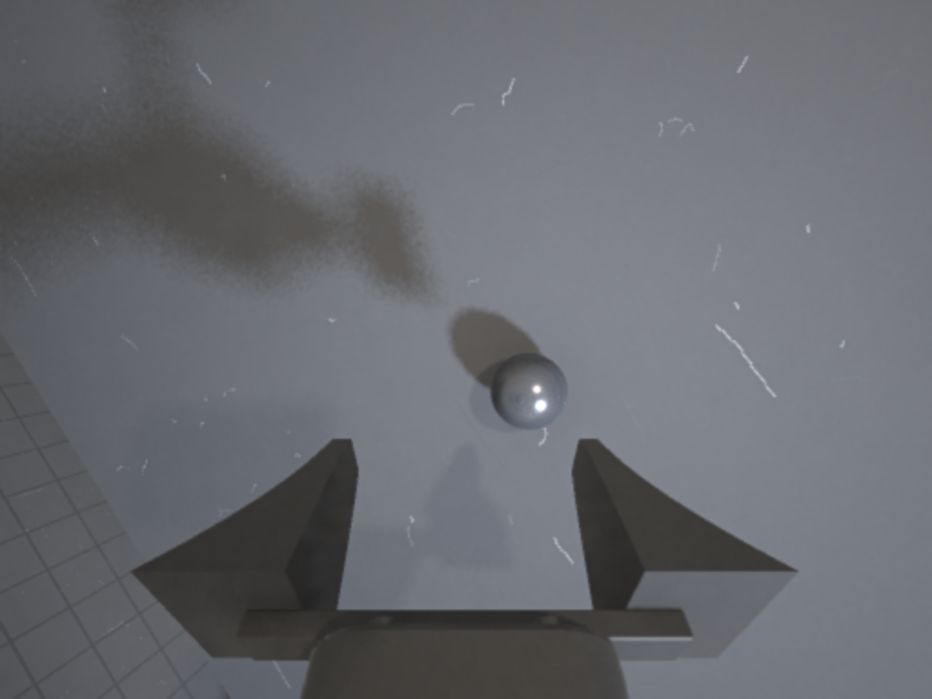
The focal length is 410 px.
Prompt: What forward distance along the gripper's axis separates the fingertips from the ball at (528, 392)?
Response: 5.7cm

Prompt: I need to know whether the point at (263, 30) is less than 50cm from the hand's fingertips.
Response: Yes

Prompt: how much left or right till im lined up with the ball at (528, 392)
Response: Right by 3.0cm

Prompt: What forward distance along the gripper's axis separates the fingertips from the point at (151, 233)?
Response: 20.9cm

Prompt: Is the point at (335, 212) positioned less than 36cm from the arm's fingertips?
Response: Yes

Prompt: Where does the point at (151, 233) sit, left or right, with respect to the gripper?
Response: Left

